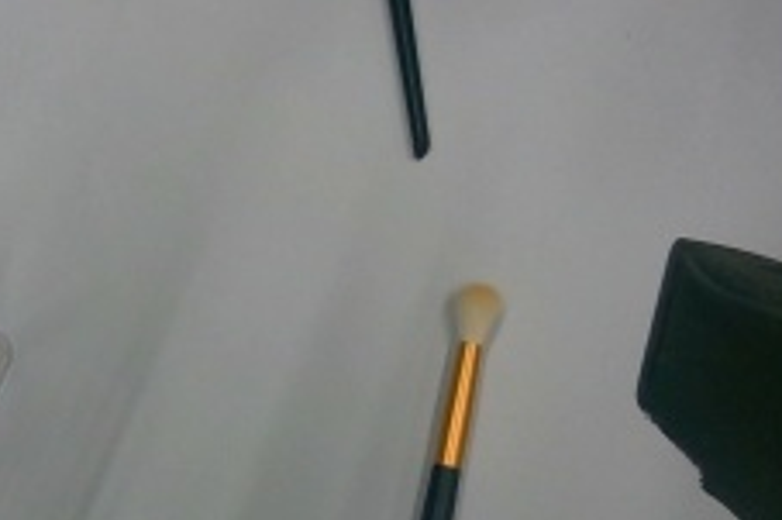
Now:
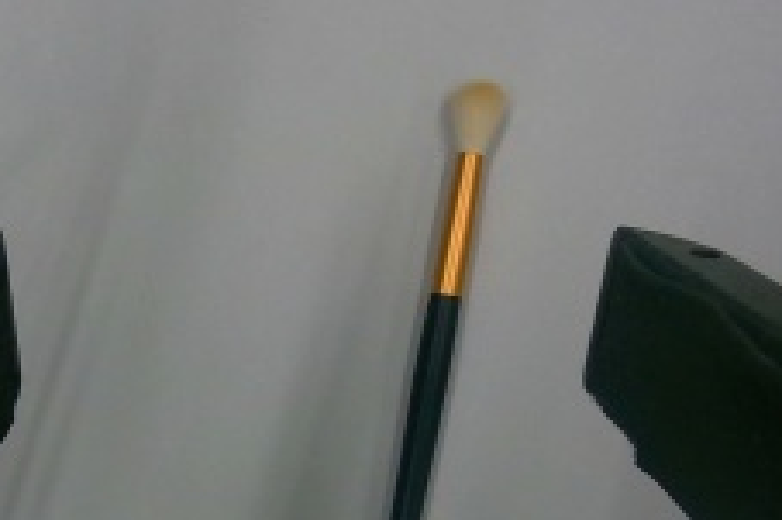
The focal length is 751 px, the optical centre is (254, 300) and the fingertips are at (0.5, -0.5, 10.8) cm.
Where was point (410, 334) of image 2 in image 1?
[414, 503]
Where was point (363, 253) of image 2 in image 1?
[373, 425]
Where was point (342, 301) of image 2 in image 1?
[353, 467]
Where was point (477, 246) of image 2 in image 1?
[475, 424]
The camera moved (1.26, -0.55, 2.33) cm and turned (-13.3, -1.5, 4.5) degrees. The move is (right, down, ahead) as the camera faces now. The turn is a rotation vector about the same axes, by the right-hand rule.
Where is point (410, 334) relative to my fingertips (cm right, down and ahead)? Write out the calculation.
Match in image 1: (414, 503)
Lens distortion: small
With the camera's turn undone = (414, 503) rotated by (13.3, 1.5, -4.5) degrees = (438, 311)
Disparity in x = 438 − 410 = 28 px
Pixels from centre = 438 − 254 = 184 px
Depth = (focal length × move right − pixels from centre × move ahead) ÷ disparity = (751 × 1.26 − 184 × 2.33) ÷ 28 = (946.26 − 428.72) ÷ 28 = 517.54 ÷ 28 = 18.5 cm
Right of the camera = (x − centre x) × depth ÷ focal length = (410 − 254) × 18.5 ÷ 751 = 3.8 cm
Down from the camera = (y − centre y) × depth ÷ focal length = (334 − 300) × 18.5 ÷ 751 = 0.8 cm
From the fingertips = (right, down, depth) − fingertips = (3.8, 0.8, 18.5) − (0.5, -0.5, 10.8) = (3.3, 1.3, 7.7) cm
If I closed now, would that point be between the fingertips? no
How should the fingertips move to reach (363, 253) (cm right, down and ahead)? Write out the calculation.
Match in image 1: (373, 425)
Lens distortion: small
With the camera's turn undone = (373, 425) rotated by (13.3, 1.5, -4.5) degrees = (395, 239)
Disparity in x = 395 − 363 = 32 px
Pixels from centre = 395 − 254 = 141 px
Depth = (focal length × move right − pixels from centre × move ahead) ÷ disparity = (751 × 1.26 − 141 × 2.33) ÷ 32 = (946.26 − 328.53) ÷ 32 = 617.73 ÷ 32 = 19.3 cm
Right of the camera = (x − centre x) × depth ÷ focal length = (363 − 254) × 19.3 ÷ 751 = 2.8 cm
Down from the camera = (y − centre y) × depth ÷ focal length = (253 − 300) × 19.3 ÷ 751 = -1.2 cm
From the fingertips = (right, down, depth) − fingertips = (2.8, -1.2, 19.3) − (0.5, -0.5, 10.8) = (2.3, -0.7, 8.5) cm
If I closed now, would that point be between the fingertips? no
